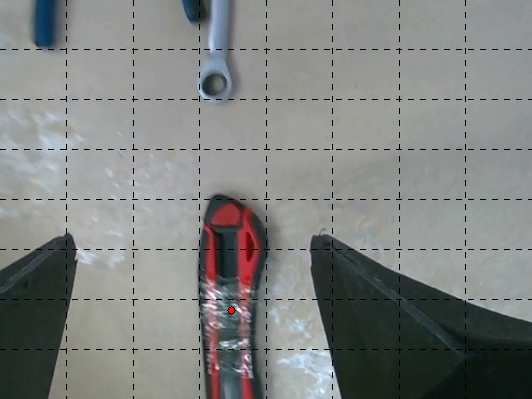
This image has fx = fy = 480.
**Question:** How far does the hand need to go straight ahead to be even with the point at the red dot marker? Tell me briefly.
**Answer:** Estimated 1.4 inches.

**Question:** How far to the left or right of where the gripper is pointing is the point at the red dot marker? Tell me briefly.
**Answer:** Maybe 0.8 inches to the right.

